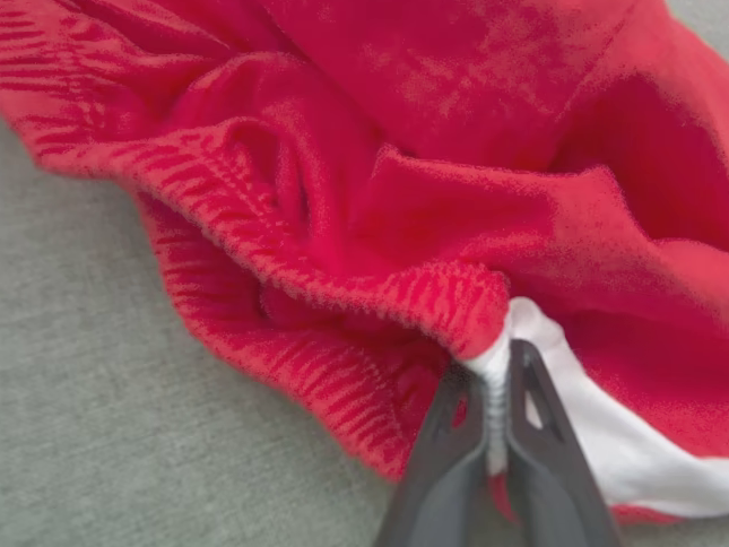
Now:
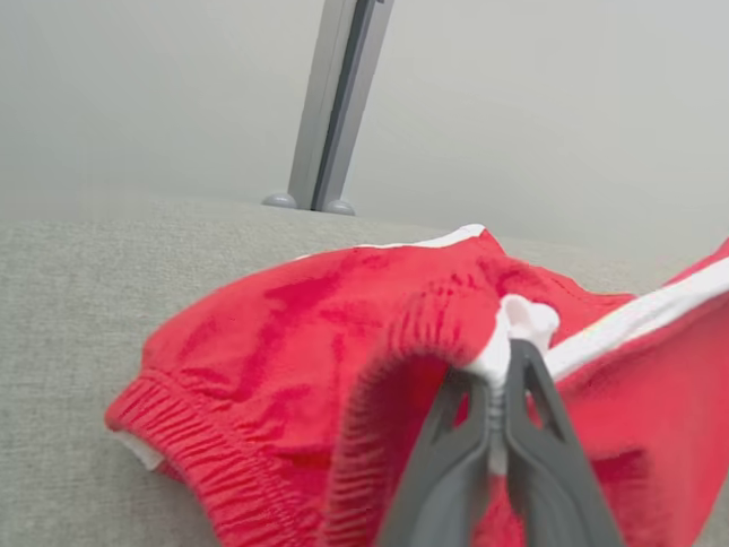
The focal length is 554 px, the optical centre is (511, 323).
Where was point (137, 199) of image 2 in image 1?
out of view
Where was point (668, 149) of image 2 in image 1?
out of view
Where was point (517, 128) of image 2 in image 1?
out of view
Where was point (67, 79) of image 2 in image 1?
out of view
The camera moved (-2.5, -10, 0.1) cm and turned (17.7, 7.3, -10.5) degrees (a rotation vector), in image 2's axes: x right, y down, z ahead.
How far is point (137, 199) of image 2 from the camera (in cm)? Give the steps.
Match in image 1: out of view, so can't triangulate
Depth ≈ 30.5 cm
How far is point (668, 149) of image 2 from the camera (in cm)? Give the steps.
Match in image 1: out of view, so can't triangulate
Depth ≈ 82.8 cm
